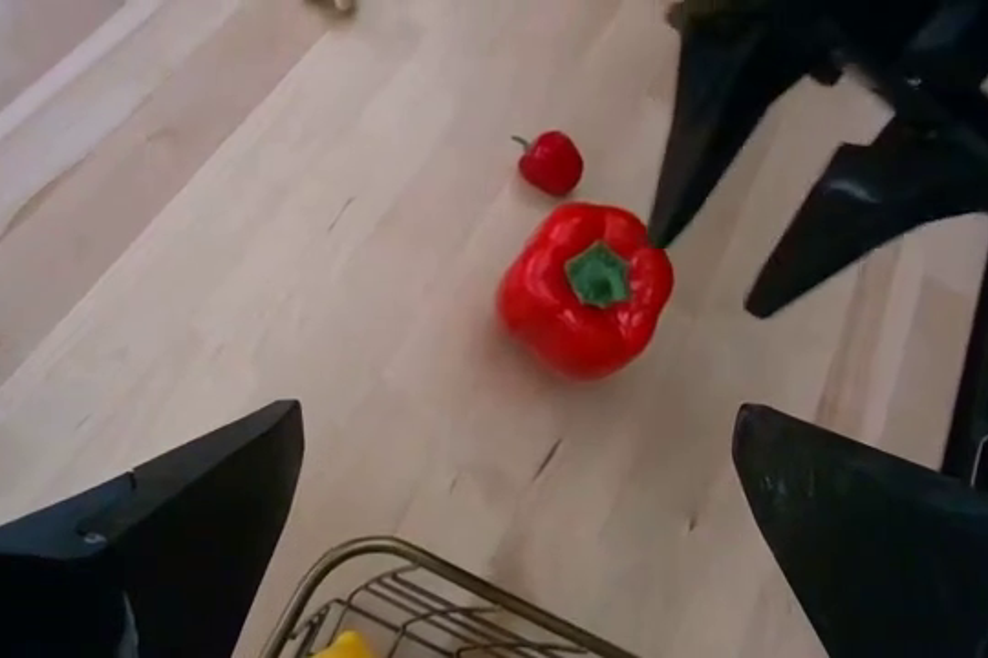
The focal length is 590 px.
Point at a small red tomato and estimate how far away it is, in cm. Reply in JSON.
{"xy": [549, 163], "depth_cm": 33.8}
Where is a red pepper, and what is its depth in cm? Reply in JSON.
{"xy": [586, 286], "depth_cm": 25.8}
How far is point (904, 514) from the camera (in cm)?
6.9
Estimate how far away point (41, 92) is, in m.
0.303
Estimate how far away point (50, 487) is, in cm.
25.5
